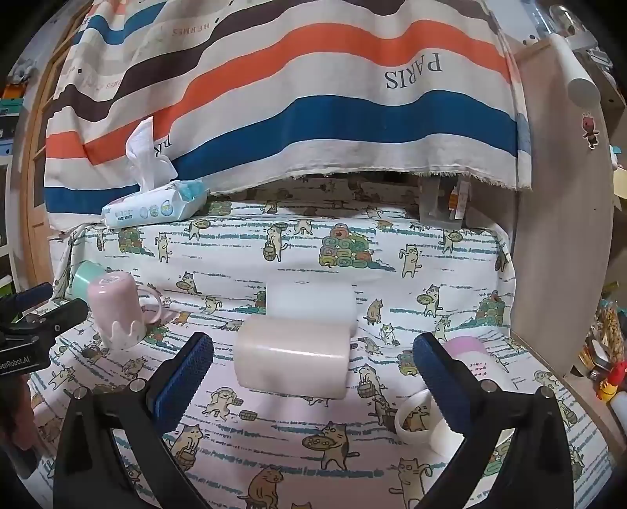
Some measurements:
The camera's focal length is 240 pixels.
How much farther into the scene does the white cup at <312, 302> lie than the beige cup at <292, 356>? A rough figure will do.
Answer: The white cup at <312, 302> is farther by 9 cm.
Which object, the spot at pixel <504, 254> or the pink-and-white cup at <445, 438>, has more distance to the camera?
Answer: I'd go with the spot at pixel <504, 254>.
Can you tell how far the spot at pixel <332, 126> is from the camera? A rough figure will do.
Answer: Close to 28 cm.
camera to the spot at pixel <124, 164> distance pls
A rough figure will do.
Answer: Estimated at 37 cm.
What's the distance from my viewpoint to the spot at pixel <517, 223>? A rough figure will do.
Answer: I'd say 30 cm.
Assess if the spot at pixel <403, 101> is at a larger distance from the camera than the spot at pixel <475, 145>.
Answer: yes
